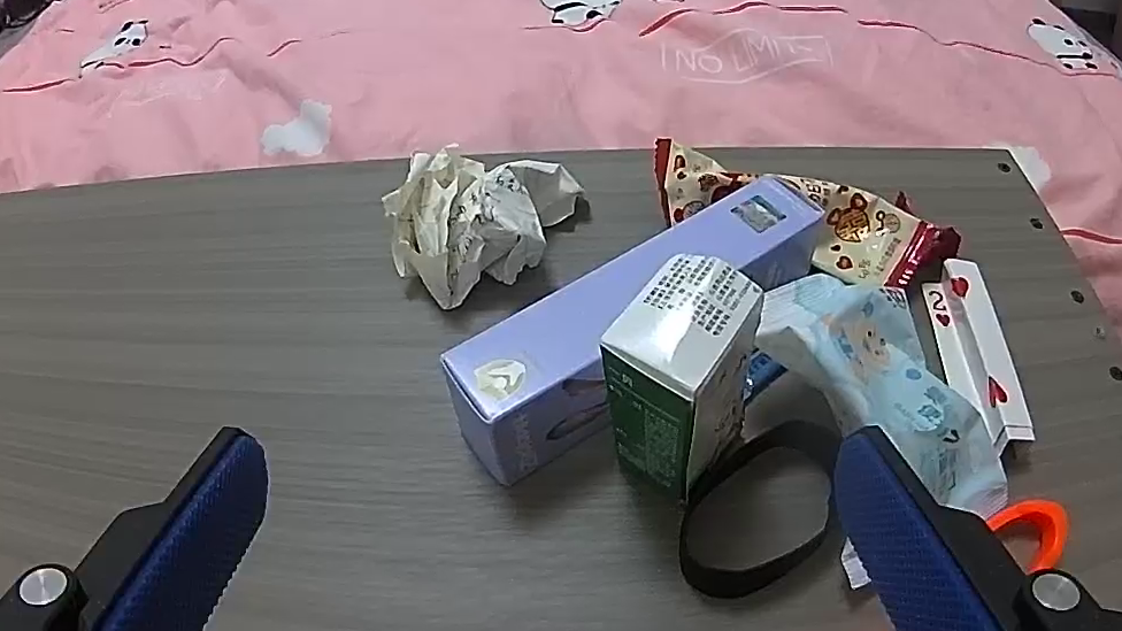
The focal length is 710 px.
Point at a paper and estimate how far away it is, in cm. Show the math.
Location: (461, 216)
Edge pixels: (409, 170), (538, 262)
Size in the image = √((538 − 409)² + (262 − 170)²) = 158 px
Real size ≈ 6.6 cm
Depth = focal length × real size / size in the image = 710 × 6.6 / 158 = 29.7 cm
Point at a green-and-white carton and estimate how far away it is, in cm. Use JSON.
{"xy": [677, 352], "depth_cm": 17.0}
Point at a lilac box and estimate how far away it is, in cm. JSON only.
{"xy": [524, 383], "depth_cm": 21.1}
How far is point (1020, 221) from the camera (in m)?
0.31
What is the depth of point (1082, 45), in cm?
62.9
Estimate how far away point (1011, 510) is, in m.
0.19
